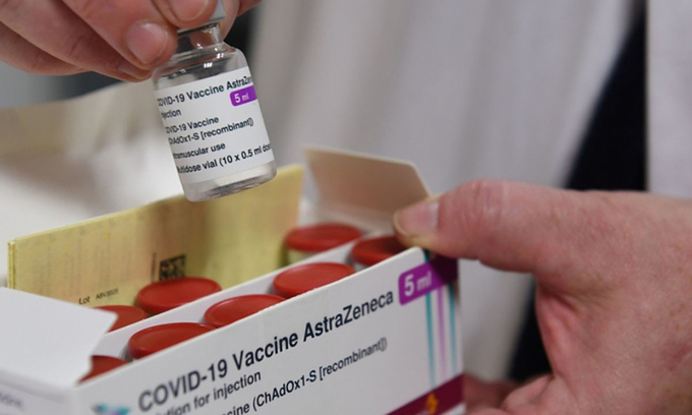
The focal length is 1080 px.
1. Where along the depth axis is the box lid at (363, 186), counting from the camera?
Roughly 31 centimetres from the viewpoint.
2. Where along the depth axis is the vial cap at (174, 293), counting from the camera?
Roughly 27 centimetres from the viewpoint.
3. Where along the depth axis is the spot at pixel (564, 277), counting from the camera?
Roughly 28 centimetres from the viewpoint.
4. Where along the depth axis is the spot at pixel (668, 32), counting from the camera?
Roughly 33 centimetres from the viewpoint.
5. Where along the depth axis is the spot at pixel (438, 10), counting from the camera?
Roughly 39 centimetres from the viewpoint.
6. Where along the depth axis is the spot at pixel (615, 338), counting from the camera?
Roughly 28 centimetres from the viewpoint.
